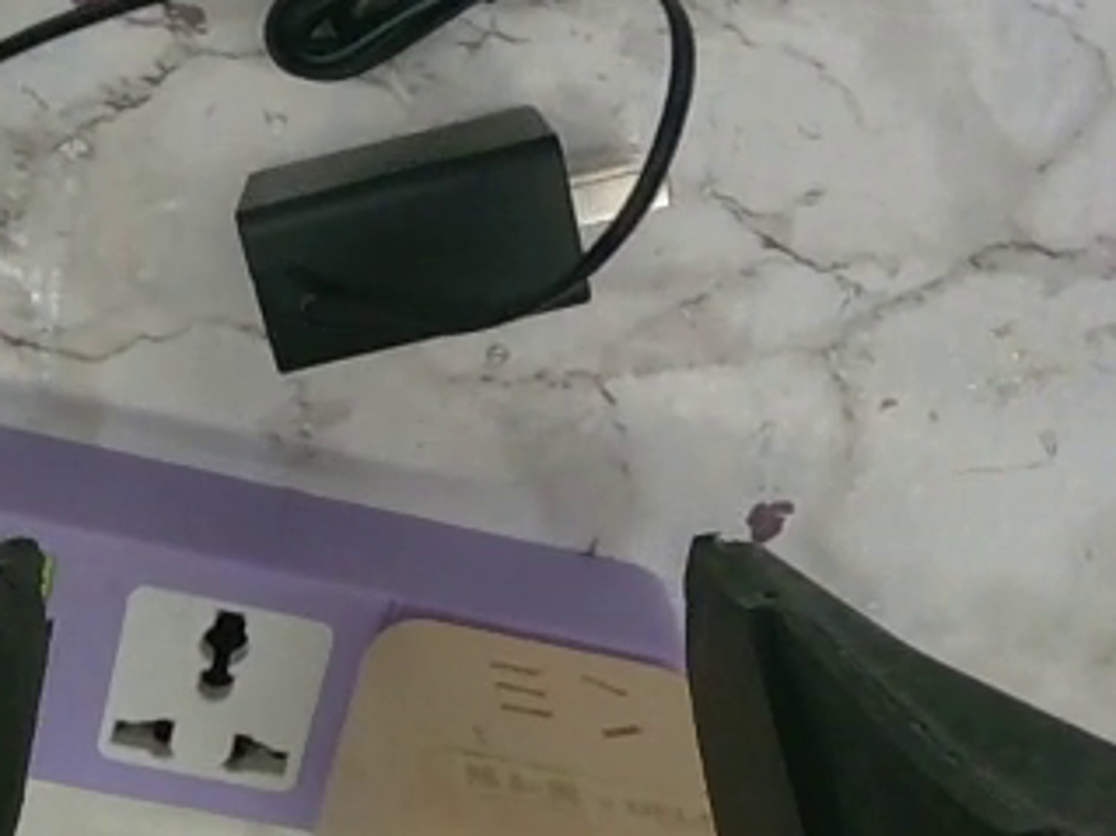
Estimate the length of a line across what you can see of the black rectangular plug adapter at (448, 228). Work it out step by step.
Actual span: about 4.7 cm
Endpoints: (254, 277), (573, 198)
Span in pixels = sqrt((573 - 254)^2 + (277 - 198)^2) = 329 px
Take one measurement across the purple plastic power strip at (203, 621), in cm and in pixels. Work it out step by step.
Actual span: about 5.5 cm
Endpoints: (165, 798), (235, 480)
Span in pixels = sqrt((235 - 165)^2 + (798 - 480)^2) = 326 px
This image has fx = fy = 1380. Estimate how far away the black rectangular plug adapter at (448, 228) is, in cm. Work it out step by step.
Distance from the camera = focal length * actual span / span in pixels = 1380 * 4.7 / 329 = 19.7 cm
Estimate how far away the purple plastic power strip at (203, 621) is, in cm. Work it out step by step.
Distance from the camera = focal length * actual span / span in pixels = 1380 * 5.5 / 326 = 23.3 cm
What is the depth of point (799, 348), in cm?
24.4
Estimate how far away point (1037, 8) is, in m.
0.23
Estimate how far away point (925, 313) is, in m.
0.24
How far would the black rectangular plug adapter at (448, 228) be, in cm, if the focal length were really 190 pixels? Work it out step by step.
Distance from the camera = focal length * actual span / span in pixels = 190 * 4.7 / 329 = 2.7 cm
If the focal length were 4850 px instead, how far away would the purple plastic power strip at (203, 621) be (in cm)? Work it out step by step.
Distance from the camera = focal length * actual span / span in pixels = 4850 * 5.5 / 326 = 81.8 cm
